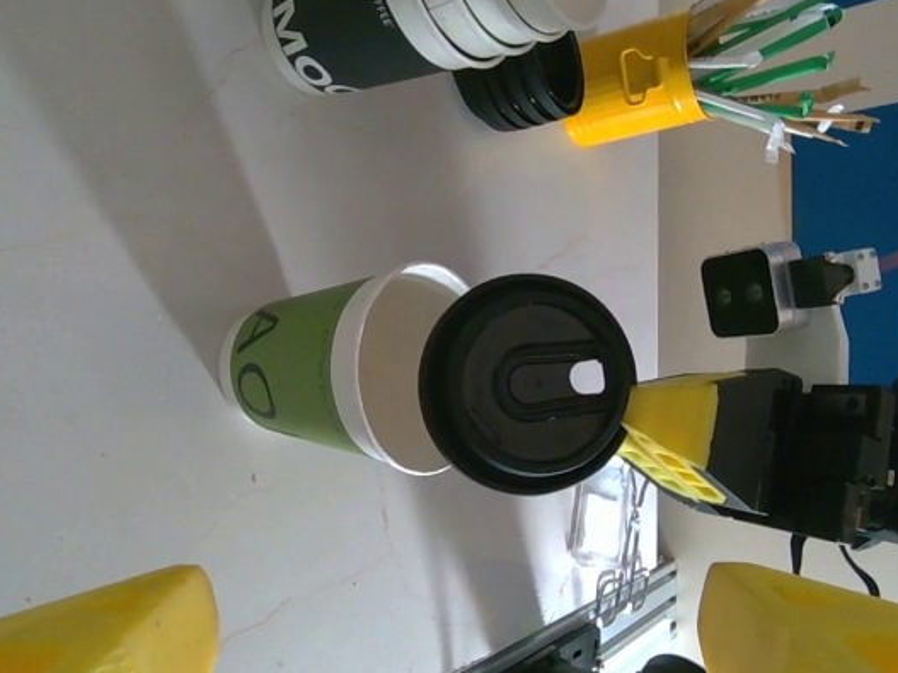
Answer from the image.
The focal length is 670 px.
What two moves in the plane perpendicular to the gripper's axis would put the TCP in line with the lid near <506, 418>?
Right: 2.1 cm and down: 6.3 cm.
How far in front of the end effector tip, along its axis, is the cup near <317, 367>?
16.3 cm.
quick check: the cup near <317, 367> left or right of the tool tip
Left.
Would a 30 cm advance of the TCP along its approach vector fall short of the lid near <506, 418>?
No.
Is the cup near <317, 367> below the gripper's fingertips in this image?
No.
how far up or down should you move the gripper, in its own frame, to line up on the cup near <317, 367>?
Down: 4.7 cm.
